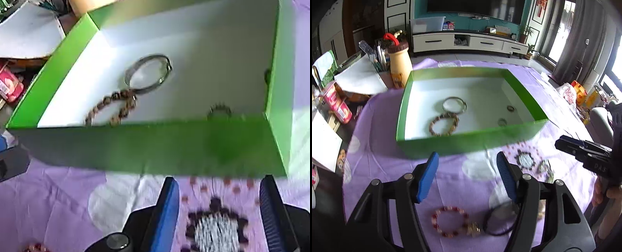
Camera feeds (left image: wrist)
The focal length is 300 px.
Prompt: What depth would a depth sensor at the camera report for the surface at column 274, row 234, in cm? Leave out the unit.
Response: 8.2

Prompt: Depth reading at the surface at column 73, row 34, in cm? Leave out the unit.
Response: 37.8

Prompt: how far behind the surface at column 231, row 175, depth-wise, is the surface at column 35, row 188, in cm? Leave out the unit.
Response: 11.7

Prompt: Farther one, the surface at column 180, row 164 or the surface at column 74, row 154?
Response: surface at column 74, row 154

